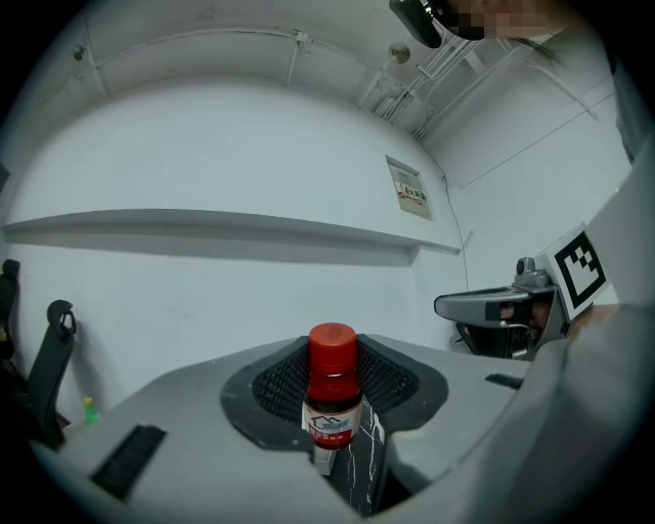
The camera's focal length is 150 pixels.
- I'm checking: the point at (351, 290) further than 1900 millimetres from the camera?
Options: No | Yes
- No
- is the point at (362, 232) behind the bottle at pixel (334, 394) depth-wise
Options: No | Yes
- Yes
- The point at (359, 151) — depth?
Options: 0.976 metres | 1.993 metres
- 0.976 metres
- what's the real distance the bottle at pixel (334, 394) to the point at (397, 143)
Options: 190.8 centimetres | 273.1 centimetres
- 190.8 centimetres
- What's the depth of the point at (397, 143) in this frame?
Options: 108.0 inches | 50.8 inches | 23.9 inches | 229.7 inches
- 50.8 inches
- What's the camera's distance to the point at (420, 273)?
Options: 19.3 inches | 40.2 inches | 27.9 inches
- 40.2 inches
